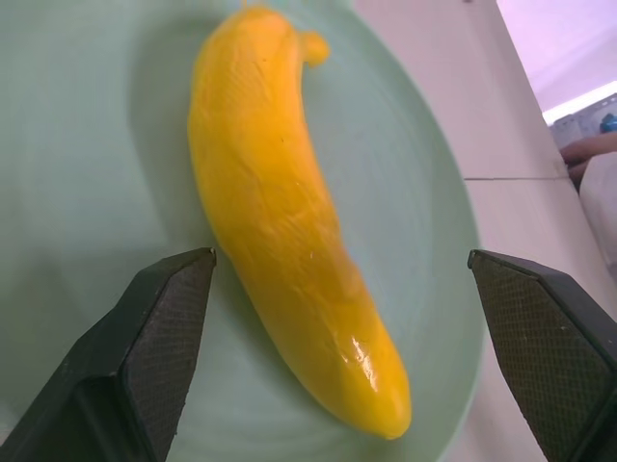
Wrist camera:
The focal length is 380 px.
which nearer the spot at column 140, row 445 or the spot at column 29, row 109 ... The spot at column 140, row 445.
lens-to-spot at column 145, row 340 distance ... 2.4 inches.
spatial distance the spot at column 170, row 347 to the spot at column 140, row 445 ... 0.6 inches.
farther from viewpoint the spot at column 313, row 263 vs the spot at column 170, row 347 ... The spot at column 313, row 263.
shallower of the spot at column 535, row 366 and the spot at column 452, row 223 ... The spot at column 535, row 366.
